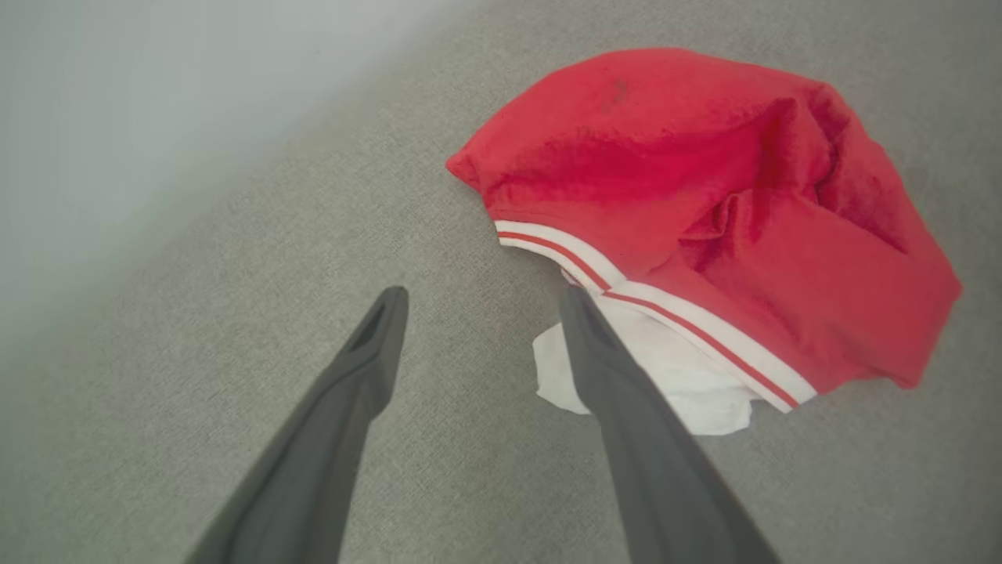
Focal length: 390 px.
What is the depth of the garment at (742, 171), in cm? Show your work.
Physical size ≈ 13.7 cm
Opposite edges: (654, 319), (799, 77)
Size in the image = √((799 - 654)² + (319 - 77)²) = 282 px
Depth = focal length × physical size / size in the image = 390 × 13.7 / 282 = 18.9 cm
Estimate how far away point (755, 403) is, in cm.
19.5
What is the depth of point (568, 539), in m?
0.183
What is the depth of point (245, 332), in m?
0.241
